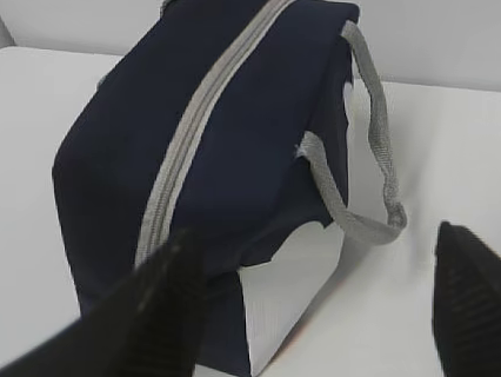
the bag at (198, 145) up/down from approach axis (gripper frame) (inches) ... 2 down
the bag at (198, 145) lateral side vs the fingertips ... left
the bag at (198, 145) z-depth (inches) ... 12
